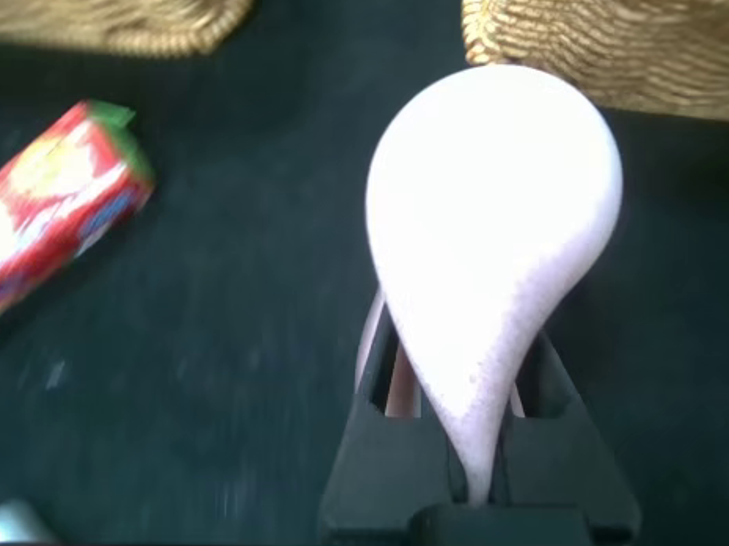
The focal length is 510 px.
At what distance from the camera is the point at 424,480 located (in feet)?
0.224

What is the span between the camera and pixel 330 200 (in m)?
0.168

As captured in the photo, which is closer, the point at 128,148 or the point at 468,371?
the point at 468,371

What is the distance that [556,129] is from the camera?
79mm

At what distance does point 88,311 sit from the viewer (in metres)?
0.177

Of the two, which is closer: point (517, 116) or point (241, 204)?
point (517, 116)

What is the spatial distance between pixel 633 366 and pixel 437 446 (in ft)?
0.368

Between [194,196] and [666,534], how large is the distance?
0.188m

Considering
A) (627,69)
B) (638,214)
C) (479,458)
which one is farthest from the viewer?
(638,214)

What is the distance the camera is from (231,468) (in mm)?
170

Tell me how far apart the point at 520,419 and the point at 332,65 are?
133 millimetres

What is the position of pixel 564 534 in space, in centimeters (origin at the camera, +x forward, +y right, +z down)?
(5.8, 2.4, 3.1)

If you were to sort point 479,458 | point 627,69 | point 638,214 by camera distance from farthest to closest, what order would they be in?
point 638,214, point 627,69, point 479,458

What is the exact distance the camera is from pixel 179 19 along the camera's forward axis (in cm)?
15.9

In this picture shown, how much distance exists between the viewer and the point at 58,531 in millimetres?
176

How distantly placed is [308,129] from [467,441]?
0.124 meters

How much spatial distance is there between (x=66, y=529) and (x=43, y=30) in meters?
0.162

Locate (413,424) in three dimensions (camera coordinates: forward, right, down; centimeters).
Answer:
(7.6, 0.8, 2.3)

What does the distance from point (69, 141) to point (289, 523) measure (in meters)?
0.137

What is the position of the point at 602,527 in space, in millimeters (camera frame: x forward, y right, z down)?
(64, 31, 34)

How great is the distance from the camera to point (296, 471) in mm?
167

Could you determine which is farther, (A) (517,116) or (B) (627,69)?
(B) (627,69)

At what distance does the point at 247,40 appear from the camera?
0.172 metres
